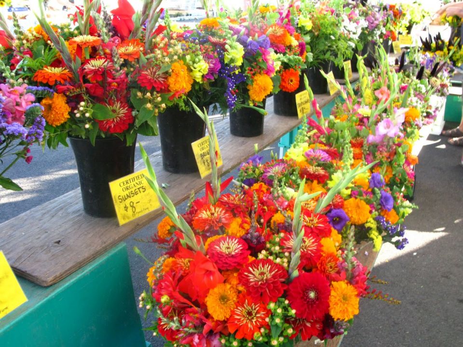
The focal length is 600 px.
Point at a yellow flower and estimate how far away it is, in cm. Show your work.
Position in the image: (343, 300)
Edges: (342, 281), (344, 320)
Apparent size = √((344 - 342)² + (320 - 281)²) = 39 px
True size ≈ 7.9 cm
Distance from the camera = focal length × true size / apparent size = 600 × 7.9 / 39 = 121.5 cm
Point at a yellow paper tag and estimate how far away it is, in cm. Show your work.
Position in the image: (133, 196)
Edges: (124, 223), (140, 170)
Apparent size = √((140 - 124)² + (223 - 170)²) = 55 px
True size ≈ 15.2 cm
Distance from the camera = focal length × true size / apparent size = 600 × 15.2 / 55 = 165.8 cm
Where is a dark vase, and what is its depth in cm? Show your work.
Position in the image: (101, 171)
Edges: (95, 216), (105, 138)
Apparent size = √((105 - 95)² + (216 - 138)²) = 79 px
True size ≈ 21.6 cm
Distance from the camera = focal length × true size / apparent size = 600 × 21.6 / 79 = 164.1 cm
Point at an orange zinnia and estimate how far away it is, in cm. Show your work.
Position in the image: (52, 75)
Edges: (32, 77), (72, 74)
Apparent size = √((72 - 32)² + (77 - 74)²) = 40 px
True size ≈ 9.3 cm
Distance from the camera = focal length × true size / apparent size = 600 × 9.3 / 40 = 139.5 cm
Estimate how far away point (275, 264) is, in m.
1.261
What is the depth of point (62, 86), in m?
1.422
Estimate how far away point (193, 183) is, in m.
1.892
